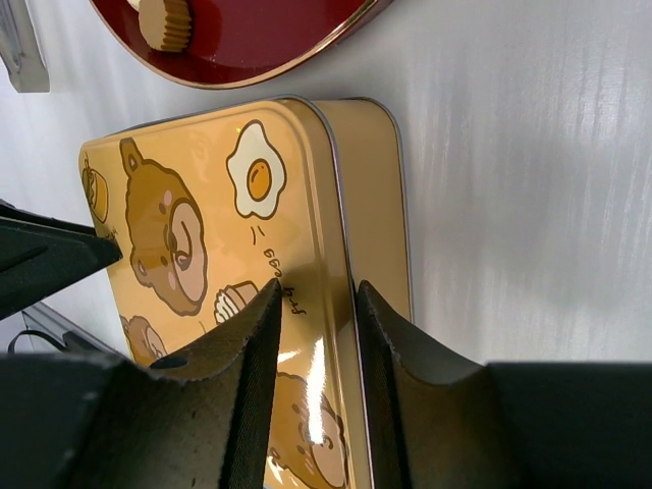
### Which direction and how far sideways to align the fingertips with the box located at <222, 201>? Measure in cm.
left by 3.9

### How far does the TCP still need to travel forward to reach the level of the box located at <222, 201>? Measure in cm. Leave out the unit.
3.2

